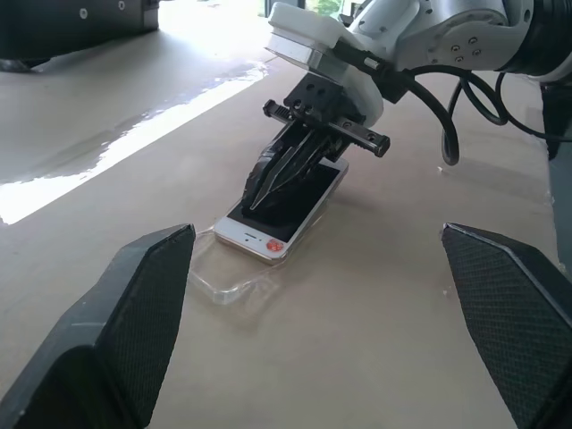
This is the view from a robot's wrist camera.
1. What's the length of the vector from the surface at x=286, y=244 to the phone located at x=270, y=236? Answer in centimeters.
1.3 centimeters
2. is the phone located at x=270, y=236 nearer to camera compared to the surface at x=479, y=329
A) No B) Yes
A
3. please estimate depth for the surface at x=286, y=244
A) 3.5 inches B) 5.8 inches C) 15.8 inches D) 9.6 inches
D
